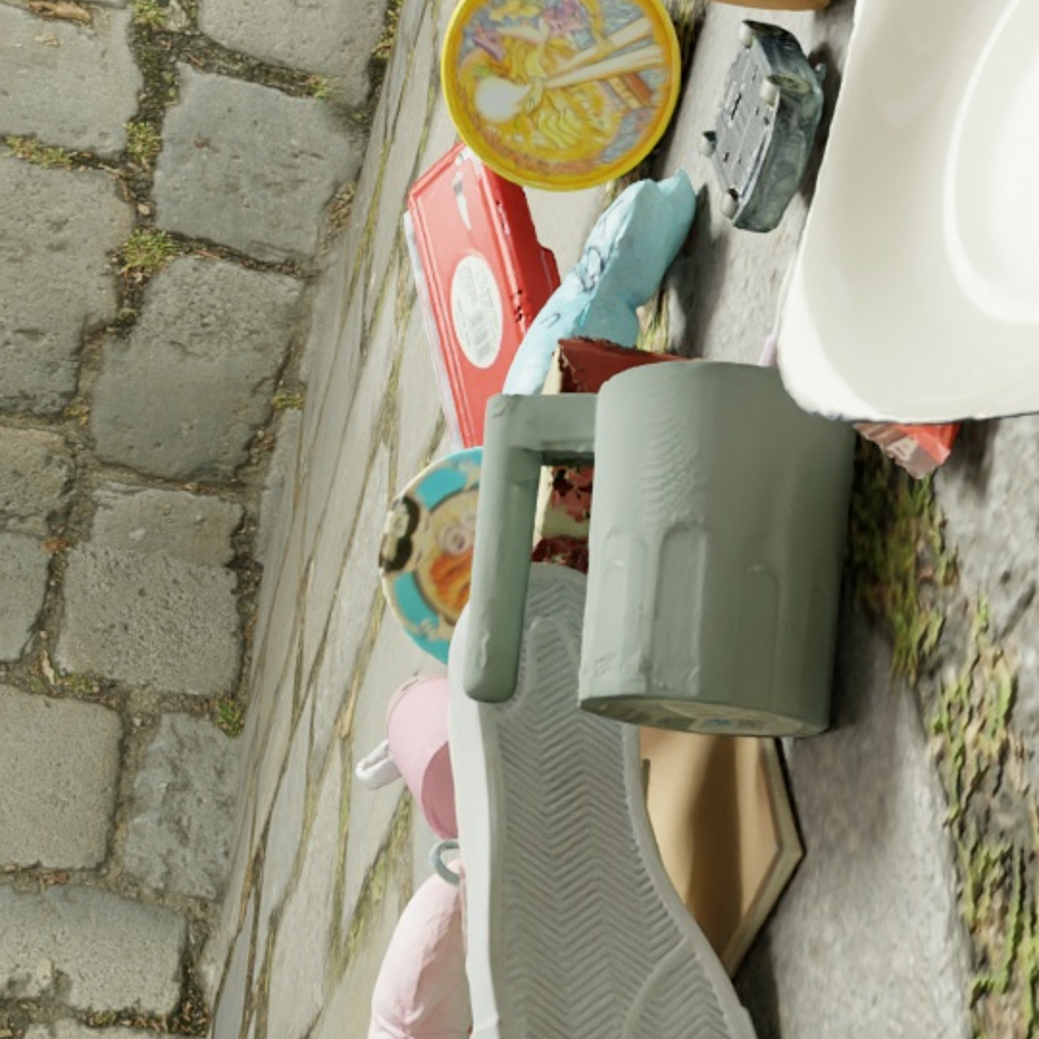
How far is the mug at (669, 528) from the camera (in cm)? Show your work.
Endpoints: (473, 550), (843, 550)
Physical size ≈ 11.7 cm
Size in pixels = 843 − 473 = 370 px
Focal length ≈ 1770 px
Distance = focal length × physical size ÷ size in pixels = 1770 × 11.7 ÷ 370 = 56.0 cm
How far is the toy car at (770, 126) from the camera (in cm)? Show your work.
Endpoints: (796, 38), (730, 220)
Physical size ≈ 7.1 cm
Size in pixels = √((796 − 730)² + (220 − 38)²) = 194 px
Distance = focal length × physical size ÷ size in pixels = 1770 × 7.1 ÷ 194 = 64.8 cm
